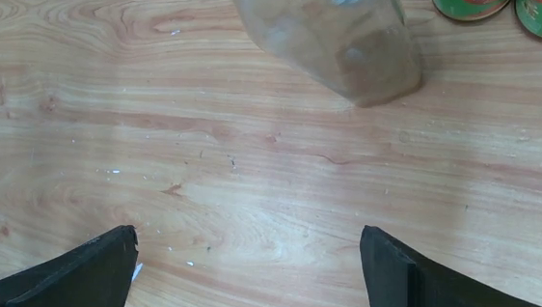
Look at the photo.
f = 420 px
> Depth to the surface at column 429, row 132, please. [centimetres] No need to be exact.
30 centimetres
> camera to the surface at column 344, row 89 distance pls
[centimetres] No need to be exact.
25 centimetres
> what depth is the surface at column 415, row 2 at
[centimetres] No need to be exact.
31 centimetres
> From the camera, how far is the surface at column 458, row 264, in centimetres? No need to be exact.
29 centimetres
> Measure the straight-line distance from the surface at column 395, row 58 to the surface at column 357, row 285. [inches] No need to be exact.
7 inches
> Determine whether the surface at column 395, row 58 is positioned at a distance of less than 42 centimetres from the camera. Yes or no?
yes
